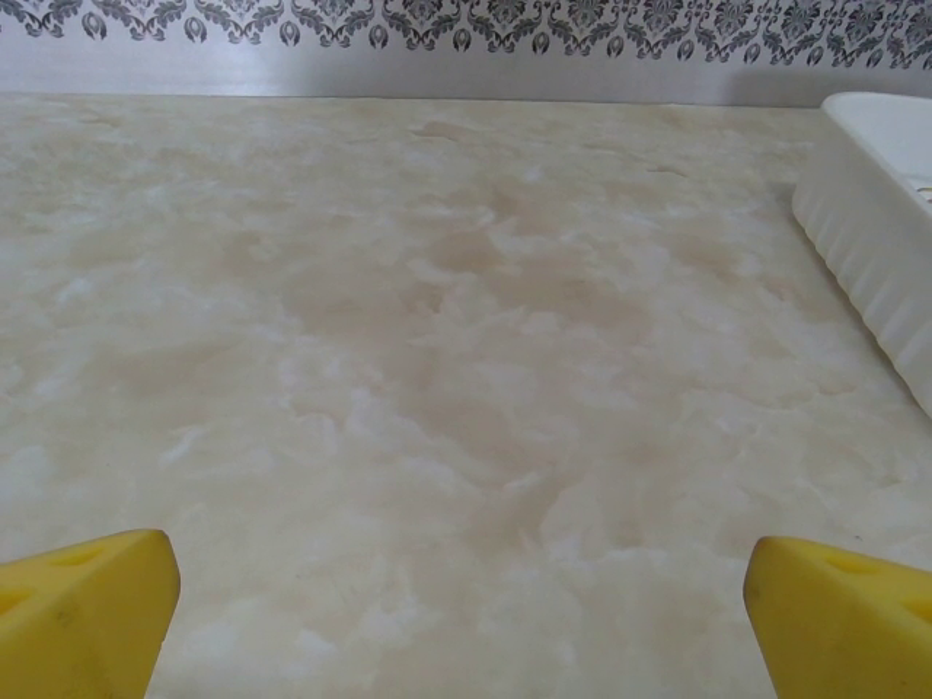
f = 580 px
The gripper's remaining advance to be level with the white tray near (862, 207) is 0.206 meters.
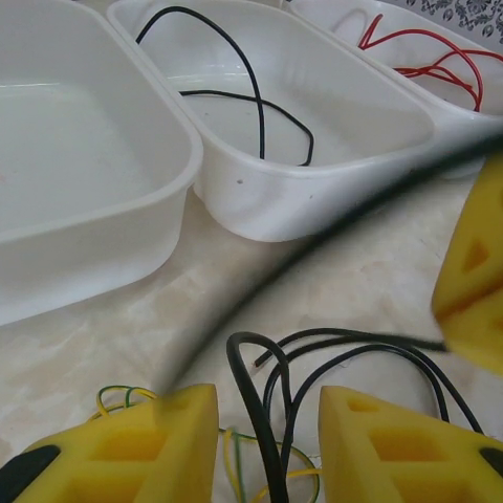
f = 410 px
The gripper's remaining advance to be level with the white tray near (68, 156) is 0.200 meters.
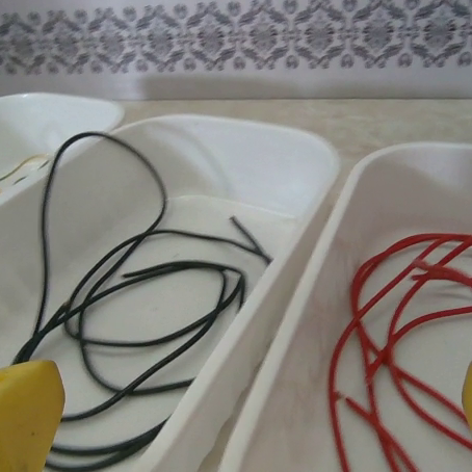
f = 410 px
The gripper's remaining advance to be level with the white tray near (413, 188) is 0.163 meters.
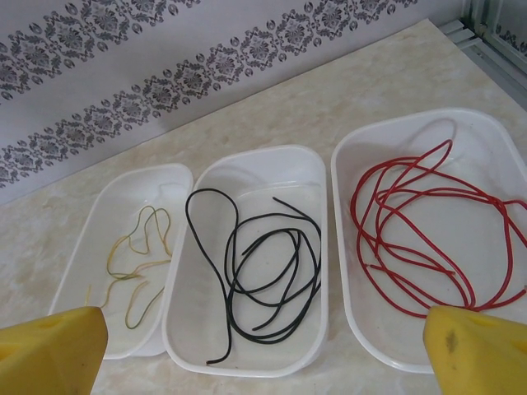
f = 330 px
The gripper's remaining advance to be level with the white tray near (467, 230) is 0.206 meters.
